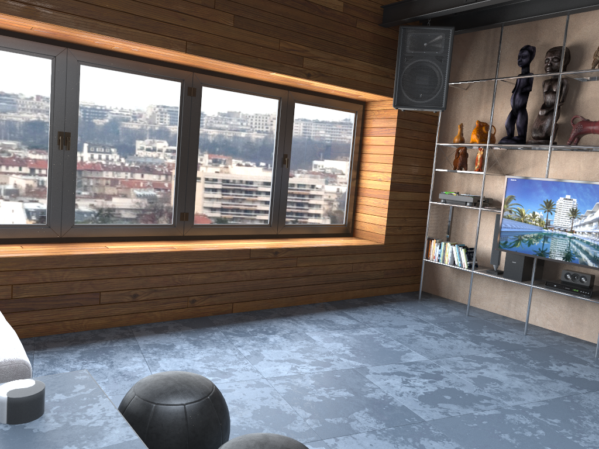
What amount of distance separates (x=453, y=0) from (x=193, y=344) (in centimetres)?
331

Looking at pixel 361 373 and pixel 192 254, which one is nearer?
pixel 361 373

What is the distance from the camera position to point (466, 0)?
159 inches

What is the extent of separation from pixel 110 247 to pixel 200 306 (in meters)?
0.81

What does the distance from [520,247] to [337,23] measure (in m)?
2.43

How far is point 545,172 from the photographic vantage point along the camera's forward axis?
4.56 m

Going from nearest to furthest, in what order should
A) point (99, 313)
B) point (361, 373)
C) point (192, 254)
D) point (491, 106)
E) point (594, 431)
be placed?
point (594, 431) → point (361, 373) → point (99, 313) → point (192, 254) → point (491, 106)

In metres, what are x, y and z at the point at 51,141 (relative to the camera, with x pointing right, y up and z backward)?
(-1.75, 0.58, -3.66)

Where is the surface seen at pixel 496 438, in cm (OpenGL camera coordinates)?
(96, -104, -251)

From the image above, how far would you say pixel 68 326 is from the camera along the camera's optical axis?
3449 millimetres

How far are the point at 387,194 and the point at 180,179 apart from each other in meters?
2.06

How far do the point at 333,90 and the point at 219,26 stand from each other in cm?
139

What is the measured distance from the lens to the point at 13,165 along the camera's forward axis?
354 centimetres

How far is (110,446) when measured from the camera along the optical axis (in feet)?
4.62

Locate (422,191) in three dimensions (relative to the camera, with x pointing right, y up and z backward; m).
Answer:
(1.29, 0.34, -5.44)

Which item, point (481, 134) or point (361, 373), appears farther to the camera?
point (481, 134)

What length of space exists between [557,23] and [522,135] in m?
1.00

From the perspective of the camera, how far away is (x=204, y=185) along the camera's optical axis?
443 cm

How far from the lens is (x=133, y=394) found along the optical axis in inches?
68.1

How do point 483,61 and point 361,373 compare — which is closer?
point 361,373

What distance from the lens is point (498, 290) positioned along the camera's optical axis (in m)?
4.92

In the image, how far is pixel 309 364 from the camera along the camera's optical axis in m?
3.26

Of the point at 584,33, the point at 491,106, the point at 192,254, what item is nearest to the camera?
the point at 192,254
